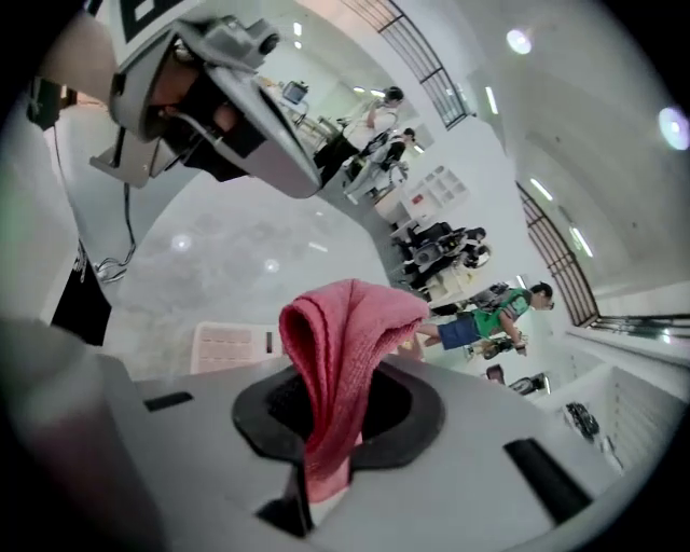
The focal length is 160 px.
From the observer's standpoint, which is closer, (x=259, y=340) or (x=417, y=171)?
(x=259, y=340)

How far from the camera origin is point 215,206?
0.256 meters

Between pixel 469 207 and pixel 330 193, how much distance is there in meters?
2.649

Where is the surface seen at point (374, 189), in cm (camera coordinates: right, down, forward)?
(73.4, -202.2, 377.3)

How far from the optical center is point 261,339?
19.8cm

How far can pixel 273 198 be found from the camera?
38.2 cm

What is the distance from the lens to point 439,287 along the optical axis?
2696 millimetres

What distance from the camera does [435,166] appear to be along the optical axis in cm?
305.2

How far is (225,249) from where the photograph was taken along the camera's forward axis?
0.241m

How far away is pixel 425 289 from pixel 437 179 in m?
2.425

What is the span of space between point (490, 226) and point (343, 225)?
10.615 ft

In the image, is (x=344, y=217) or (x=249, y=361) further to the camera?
(x=344, y=217)

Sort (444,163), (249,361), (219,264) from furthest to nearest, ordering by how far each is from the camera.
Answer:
1. (444,163)
2. (219,264)
3. (249,361)

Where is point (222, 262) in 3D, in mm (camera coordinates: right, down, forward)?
(-200, -12, 228)

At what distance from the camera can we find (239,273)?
9.53 inches

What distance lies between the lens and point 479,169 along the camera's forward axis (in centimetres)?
237.1

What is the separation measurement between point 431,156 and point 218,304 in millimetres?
4582
